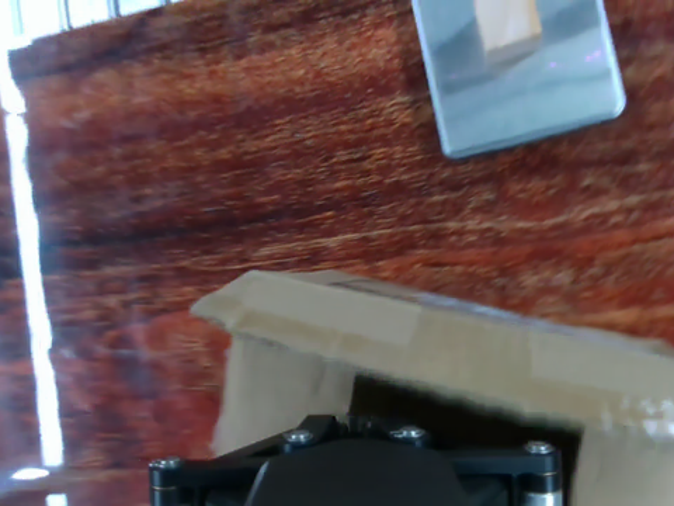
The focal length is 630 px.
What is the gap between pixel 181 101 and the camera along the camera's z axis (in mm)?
450

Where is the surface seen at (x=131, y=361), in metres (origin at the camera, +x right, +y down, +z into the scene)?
(-0.147, 0.078, 0.460)

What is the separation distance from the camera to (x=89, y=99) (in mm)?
468

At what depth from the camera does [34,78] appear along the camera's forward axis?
47.9 centimetres

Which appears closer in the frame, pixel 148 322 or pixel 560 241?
pixel 560 241

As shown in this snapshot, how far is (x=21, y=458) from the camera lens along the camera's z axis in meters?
0.48

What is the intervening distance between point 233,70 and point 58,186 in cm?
15.7

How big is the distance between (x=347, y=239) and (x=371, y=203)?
1.14 inches

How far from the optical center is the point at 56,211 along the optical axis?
475 millimetres

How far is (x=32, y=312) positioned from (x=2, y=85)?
171mm

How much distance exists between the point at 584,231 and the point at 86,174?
0.35m

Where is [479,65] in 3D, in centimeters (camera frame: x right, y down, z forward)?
(8.6, -11.3, 38.3)

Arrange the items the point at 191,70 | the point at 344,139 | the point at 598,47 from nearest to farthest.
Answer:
the point at 598,47
the point at 344,139
the point at 191,70

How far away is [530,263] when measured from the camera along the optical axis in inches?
15.41

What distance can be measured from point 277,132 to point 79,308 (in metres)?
0.20

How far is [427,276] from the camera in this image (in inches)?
16.03

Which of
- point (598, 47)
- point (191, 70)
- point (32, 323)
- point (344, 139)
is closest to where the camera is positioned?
point (598, 47)

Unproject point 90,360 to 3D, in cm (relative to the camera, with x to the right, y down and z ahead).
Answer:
(-17.9, 7.8, 46.8)

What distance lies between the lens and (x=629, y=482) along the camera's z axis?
0.24m

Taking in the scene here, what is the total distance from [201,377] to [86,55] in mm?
245

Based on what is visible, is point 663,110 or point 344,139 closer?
point 663,110

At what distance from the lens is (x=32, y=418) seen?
480 millimetres

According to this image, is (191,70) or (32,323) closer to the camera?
(191,70)
